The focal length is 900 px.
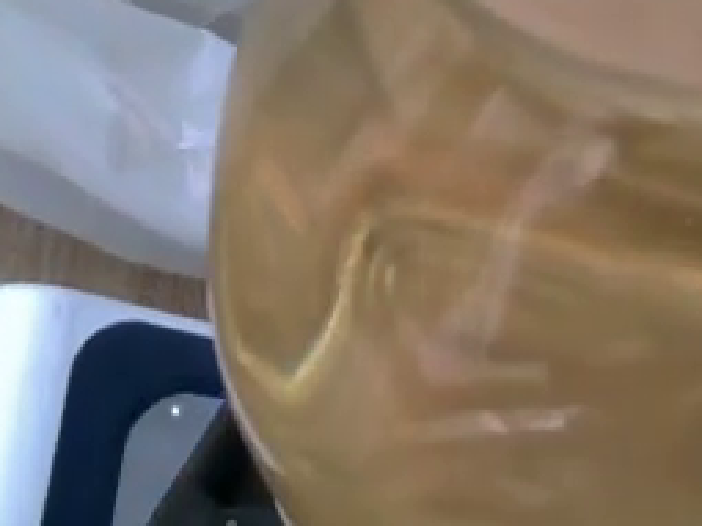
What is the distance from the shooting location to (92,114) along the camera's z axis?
0.162m

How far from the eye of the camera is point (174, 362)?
0.551 ft

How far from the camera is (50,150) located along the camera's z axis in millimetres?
170

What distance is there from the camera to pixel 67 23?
157 mm

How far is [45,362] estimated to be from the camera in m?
0.158

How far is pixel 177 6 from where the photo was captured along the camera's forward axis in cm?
25.2

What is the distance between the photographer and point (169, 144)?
16.8 cm
